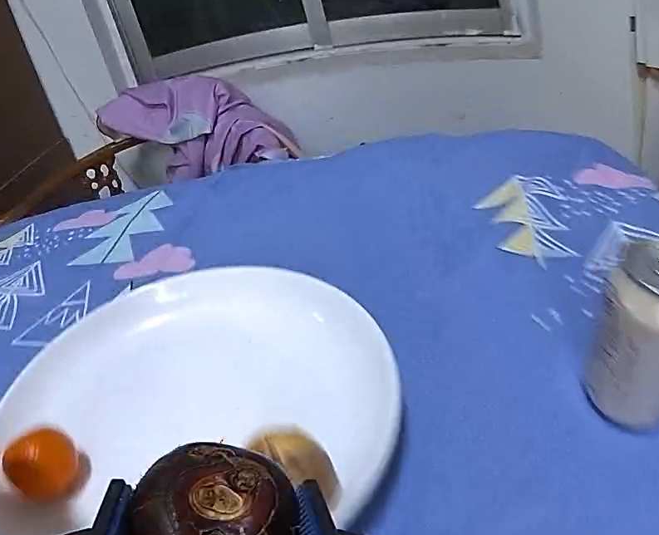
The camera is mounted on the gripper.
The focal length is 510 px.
1. Depth-wise, which is further back, the point at column 414, row 117 or the point at column 121, row 121?
A. the point at column 121, row 121
B. the point at column 414, row 117
B
2. distance from camera to the point at column 424, row 296?
A. 63.1 centimeters
B. 12.7 centimeters
C. 21.7 centimeters
D. 37.0 centimeters
D
3. Estimate how far the point at column 424, row 296 lies from the point at column 235, row 244 in the physical scene.
A. 4.7 centimeters
B. 37.5 centimeters
C. 9.4 centimeters
D. 18.8 centimeters
D
4. What is the direct line distance between the point at column 121, row 121 and the point at column 414, row 117?
A. 74.7 centimeters
B. 37.1 centimeters
A
5. Say which is nearer to the lens: the point at column 95, row 41 or the point at column 31, row 234.
A. the point at column 31, row 234
B. the point at column 95, row 41
A
6. Calculate the distance from the point at column 95, row 41 to the point at column 489, row 445.
A. 66.9 centimeters
B. 143.7 centimeters
B
7. Which of the point at column 489, row 445 or the point at column 235, row 244 is the shorter distance from the camera?
A. the point at column 489, row 445
B. the point at column 235, row 244
A
